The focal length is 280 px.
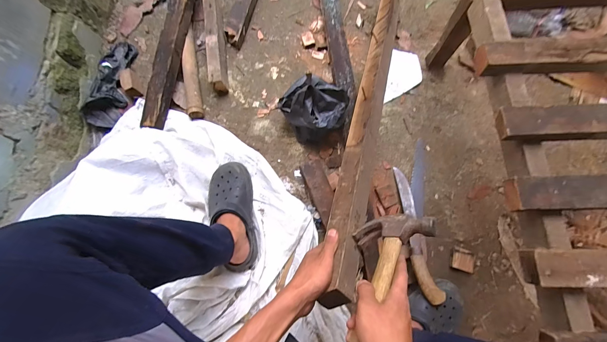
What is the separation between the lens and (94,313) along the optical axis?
0.29 metres

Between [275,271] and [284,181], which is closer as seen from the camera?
[275,271]

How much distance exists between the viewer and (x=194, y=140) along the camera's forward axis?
2.522 ft

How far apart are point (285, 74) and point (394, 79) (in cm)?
34.9

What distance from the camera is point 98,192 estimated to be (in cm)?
66.6

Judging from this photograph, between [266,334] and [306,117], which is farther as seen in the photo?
[306,117]

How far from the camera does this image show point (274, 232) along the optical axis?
738 millimetres

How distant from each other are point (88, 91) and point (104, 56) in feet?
0.55

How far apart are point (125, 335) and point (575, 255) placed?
25.51 inches

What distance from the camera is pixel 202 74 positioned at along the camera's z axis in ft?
3.02

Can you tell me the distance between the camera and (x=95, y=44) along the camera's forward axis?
931 mm

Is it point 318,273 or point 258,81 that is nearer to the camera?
point 318,273

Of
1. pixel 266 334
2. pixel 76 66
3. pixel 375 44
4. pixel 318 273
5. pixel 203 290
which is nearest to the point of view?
pixel 266 334

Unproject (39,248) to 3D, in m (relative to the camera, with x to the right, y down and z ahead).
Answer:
(-0.261, 0.076, 0.275)

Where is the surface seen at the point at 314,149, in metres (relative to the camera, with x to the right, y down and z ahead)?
(0.034, -0.064, 0.834)

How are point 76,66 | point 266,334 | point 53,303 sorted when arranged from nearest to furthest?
point 53,303 < point 266,334 < point 76,66

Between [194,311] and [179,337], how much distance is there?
1.243 feet

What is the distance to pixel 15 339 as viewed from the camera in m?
0.26

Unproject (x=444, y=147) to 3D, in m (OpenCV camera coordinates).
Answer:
(0.420, -0.071, 0.830)

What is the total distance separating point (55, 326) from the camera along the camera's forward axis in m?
0.27

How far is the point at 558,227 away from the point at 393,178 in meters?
0.38

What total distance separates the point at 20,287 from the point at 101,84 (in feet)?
2.71

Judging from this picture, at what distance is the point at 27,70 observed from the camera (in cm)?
73.2
